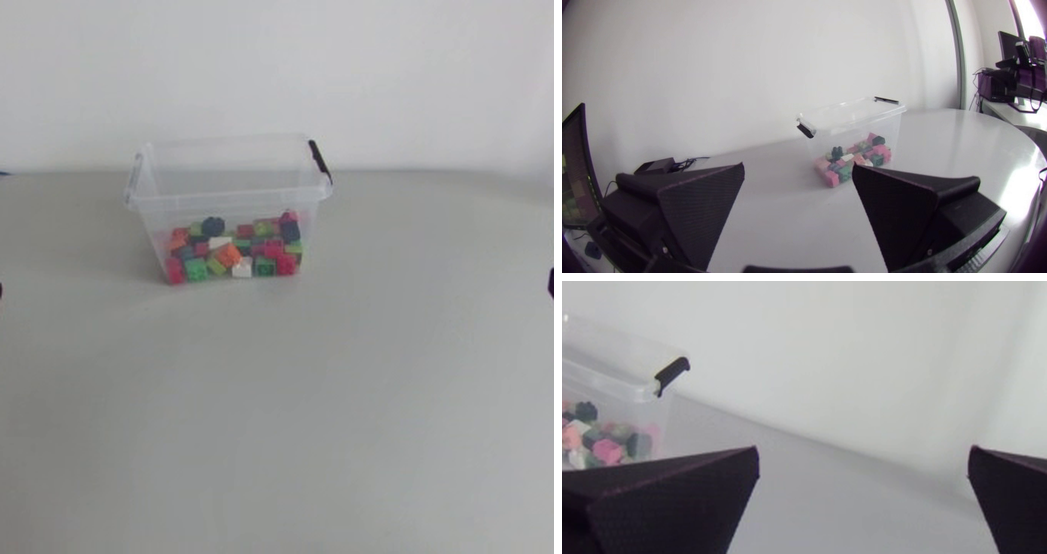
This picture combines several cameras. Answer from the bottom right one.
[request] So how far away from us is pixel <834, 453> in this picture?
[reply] Around 74.9 cm.
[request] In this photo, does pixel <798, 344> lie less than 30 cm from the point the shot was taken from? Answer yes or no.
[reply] No.
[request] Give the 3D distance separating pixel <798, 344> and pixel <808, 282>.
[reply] Around 13.6 cm.
